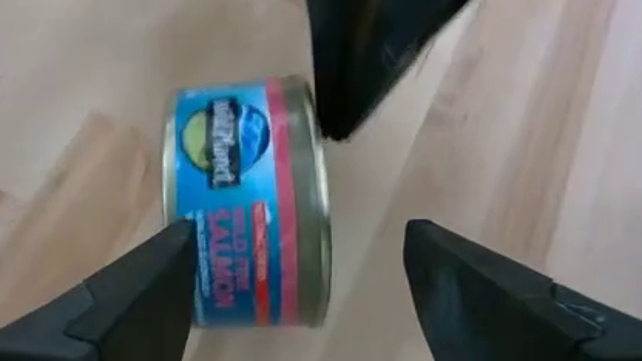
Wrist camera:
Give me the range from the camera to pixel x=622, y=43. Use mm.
About 286 mm

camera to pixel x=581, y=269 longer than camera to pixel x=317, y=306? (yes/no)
Yes

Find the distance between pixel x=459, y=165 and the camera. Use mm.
About 245 mm

